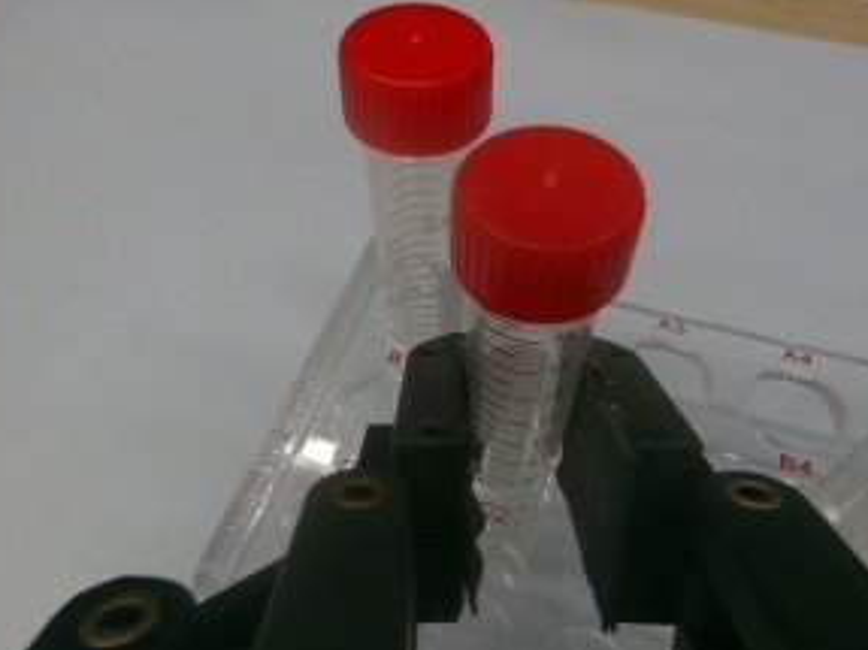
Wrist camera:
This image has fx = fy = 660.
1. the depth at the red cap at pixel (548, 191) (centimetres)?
5.6 centimetres.
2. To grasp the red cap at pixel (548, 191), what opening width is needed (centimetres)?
1.6 centimetres.
